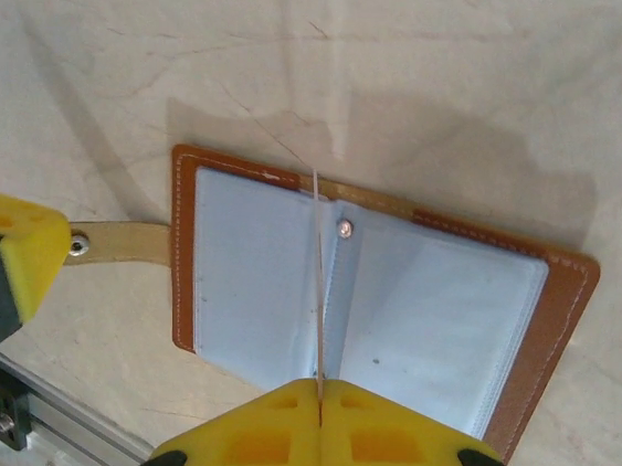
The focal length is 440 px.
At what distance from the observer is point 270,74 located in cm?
15.7

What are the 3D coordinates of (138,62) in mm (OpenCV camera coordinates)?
(-71, -70, 178)

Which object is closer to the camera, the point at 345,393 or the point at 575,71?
the point at 345,393

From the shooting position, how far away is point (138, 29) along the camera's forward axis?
6.82 inches

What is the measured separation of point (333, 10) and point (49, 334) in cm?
26.4

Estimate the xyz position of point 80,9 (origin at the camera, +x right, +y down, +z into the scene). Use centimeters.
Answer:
(-9.7, -9.4, 18.2)

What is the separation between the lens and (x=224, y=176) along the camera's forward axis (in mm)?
168

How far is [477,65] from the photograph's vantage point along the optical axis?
0.128 metres

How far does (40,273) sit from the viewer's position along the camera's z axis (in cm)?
15.3

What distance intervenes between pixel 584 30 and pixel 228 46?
11.3 centimetres

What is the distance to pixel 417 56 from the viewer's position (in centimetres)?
13.4

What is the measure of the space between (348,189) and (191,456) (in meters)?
0.111

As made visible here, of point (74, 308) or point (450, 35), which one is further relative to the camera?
point (74, 308)

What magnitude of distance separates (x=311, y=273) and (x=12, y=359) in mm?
274

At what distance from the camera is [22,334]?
0.963ft

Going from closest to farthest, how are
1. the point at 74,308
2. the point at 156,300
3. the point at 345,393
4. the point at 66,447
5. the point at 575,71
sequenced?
1. the point at 345,393
2. the point at 575,71
3. the point at 156,300
4. the point at 74,308
5. the point at 66,447

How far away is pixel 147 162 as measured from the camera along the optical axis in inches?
7.66

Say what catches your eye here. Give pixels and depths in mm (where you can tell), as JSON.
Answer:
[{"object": "marbled table", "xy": [462, 62], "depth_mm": 130}, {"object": "credit card", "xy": [318, 294]}, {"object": "small round snap", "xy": [344, 229], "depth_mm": 152}, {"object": "card holder", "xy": [430, 305], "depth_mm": 146}]
